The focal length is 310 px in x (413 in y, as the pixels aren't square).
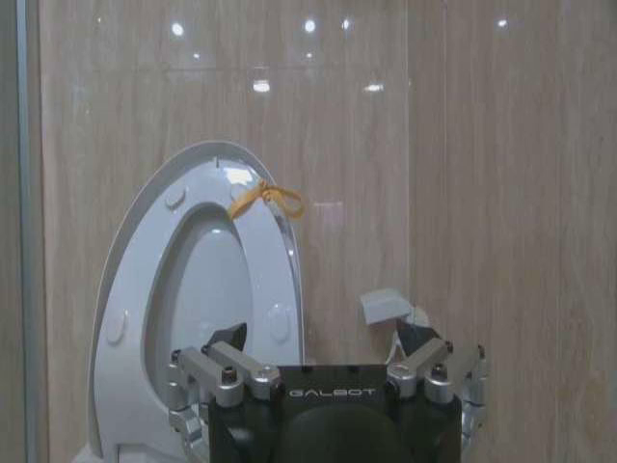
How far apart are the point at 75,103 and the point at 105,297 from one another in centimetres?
57.6

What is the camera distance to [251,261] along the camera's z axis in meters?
0.589

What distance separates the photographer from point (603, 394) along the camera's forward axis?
29.7 cm

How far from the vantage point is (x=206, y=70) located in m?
0.906

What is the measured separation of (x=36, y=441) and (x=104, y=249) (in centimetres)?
44.4

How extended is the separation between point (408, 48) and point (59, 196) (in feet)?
3.518

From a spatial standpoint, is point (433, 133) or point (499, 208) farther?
point (433, 133)

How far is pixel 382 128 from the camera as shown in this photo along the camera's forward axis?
0.909 metres

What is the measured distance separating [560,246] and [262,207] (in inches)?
18.35

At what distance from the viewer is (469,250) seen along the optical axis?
0.551 m

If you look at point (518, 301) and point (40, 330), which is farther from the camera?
point (40, 330)

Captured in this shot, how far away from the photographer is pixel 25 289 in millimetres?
882

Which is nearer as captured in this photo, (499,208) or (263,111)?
(499,208)

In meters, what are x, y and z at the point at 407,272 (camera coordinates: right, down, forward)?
(0.279, 0.083, 0.903)

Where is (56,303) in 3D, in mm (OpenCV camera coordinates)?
(-741, 152, 893)

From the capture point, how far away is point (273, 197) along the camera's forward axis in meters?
0.611

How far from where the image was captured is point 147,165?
906 millimetres

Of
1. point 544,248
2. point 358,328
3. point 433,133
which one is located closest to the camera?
point 544,248

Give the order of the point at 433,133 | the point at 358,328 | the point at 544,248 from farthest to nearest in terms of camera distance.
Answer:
the point at 358,328 → the point at 433,133 → the point at 544,248

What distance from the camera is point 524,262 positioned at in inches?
15.96

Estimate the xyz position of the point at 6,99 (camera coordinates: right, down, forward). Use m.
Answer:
(-0.835, -0.274, 0.846)

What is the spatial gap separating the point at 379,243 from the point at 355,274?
0.098 m

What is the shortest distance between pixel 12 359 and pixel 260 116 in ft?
2.823
